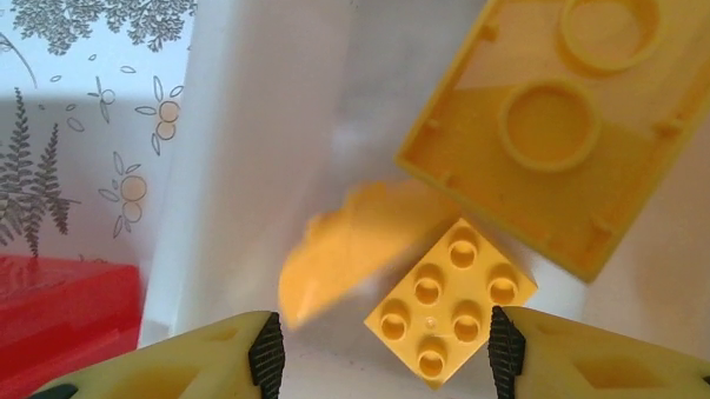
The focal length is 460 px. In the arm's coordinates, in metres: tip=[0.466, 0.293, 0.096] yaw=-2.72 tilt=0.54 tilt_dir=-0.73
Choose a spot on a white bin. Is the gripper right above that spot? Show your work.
White bin: at (223, 110)
Where the gripper would land: (424, 277)
Offset right in the image ≈ -0.036 m
Offset up in the image ≈ 0.047 m
Image right, in the arm's axes = (cos(yaw), sin(yaw)) = (cos(-2.72), sin(-2.72)) = (-0.912, -0.409)
Image up, in the arm's axes = (-sin(yaw), cos(yaw)) = (0.409, -0.912)
Move = offset right × image right + offset up × image up = -0.036 × (-0.912, -0.409) + 0.047 × (0.409, -0.912) = (0.052, -0.028) m
New position = tip + move = (0.466, 0.293) + (0.052, -0.028) = (0.518, 0.265) m
Distance to move = √(0.052² + (-0.028)²) = 0.059 m
Lined up (within 0.02 m)? 0.059 ≥ 0.02, so no
